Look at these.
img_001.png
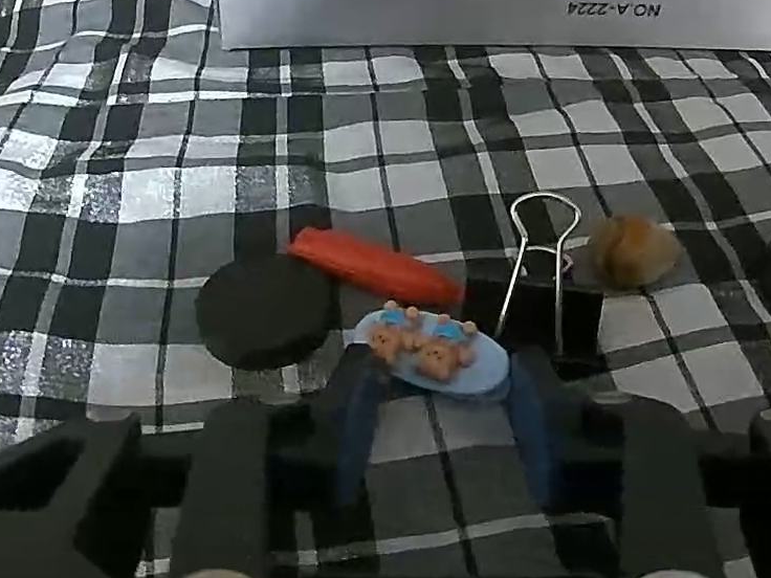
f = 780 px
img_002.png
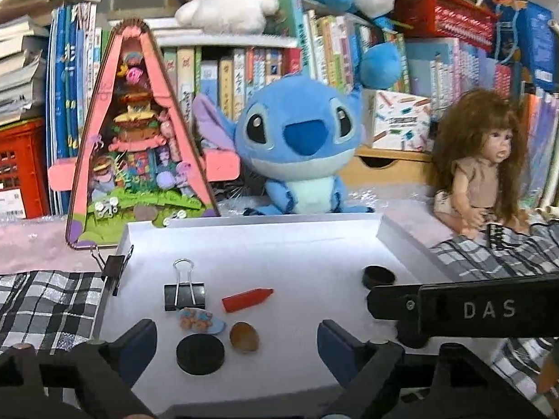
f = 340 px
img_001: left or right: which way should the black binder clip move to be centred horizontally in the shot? Left.
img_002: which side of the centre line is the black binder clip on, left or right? Left.
